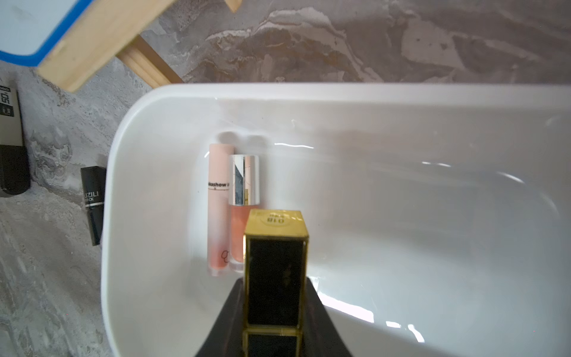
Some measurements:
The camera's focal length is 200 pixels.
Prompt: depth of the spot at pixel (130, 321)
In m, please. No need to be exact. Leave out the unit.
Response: 0.13

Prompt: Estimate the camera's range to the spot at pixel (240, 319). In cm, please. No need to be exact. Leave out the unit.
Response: 7

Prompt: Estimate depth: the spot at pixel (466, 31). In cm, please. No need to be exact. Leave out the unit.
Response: 11

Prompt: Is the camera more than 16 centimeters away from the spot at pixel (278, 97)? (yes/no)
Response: no

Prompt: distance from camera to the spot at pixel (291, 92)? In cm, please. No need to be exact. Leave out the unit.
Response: 8

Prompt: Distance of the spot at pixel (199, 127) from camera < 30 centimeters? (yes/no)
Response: yes

